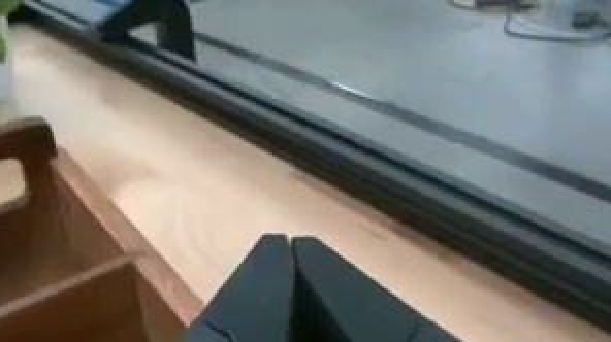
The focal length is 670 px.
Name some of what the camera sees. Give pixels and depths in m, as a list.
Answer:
- tray (7, 275): 0.250 m

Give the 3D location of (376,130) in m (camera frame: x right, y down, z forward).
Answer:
(0.218, -0.129, 2.160)

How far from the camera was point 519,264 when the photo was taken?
0.847ft

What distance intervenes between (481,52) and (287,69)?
0.75 m

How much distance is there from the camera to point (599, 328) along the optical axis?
24.0 centimetres

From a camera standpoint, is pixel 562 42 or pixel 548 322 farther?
pixel 562 42

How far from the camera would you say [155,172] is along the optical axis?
13.21 inches

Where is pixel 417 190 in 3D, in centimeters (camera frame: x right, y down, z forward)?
(4.5, 0.8, 28.5)

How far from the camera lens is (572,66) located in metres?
2.51

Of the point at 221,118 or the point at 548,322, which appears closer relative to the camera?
the point at 548,322

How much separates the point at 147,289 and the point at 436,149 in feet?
6.24

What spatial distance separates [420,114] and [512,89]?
36.3 centimetres

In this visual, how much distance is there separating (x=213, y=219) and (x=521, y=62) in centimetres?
245.5

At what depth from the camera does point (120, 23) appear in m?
0.45

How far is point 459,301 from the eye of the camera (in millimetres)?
252

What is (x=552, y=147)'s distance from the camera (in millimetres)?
2036

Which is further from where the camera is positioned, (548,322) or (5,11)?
(5,11)

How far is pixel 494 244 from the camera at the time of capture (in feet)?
0.86
